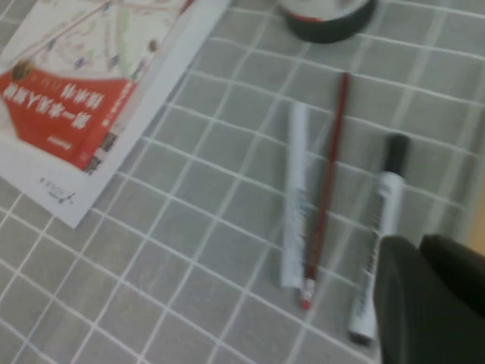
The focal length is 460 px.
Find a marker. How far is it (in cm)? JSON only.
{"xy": [362, 326], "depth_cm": 28.6}
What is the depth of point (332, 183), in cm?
34.6
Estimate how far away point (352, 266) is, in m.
0.316
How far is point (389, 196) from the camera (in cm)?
31.5
